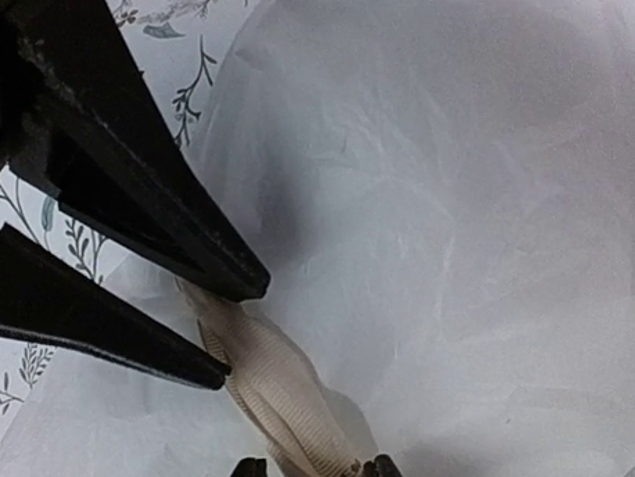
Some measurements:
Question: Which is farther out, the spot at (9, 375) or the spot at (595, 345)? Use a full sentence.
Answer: Comparing how far the spot at (9, 375) and the spot at (595, 345) are from the camera, the farther is the spot at (9, 375).

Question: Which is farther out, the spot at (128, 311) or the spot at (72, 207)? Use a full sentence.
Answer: Comparing how far the spot at (128, 311) and the spot at (72, 207) are from the camera, the farther is the spot at (72, 207).

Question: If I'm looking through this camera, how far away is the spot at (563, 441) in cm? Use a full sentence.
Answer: Looking through the camera, the spot at (563, 441) is about 9.2 cm away.

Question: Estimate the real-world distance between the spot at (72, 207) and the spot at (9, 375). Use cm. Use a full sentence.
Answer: From the spot at (72, 207) to the spot at (9, 375) it is 12.5 cm.

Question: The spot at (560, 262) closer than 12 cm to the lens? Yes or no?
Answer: Yes

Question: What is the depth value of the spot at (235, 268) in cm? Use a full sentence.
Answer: From the viewpoint of this photo, the spot at (235, 268) is 10.1 cm away.

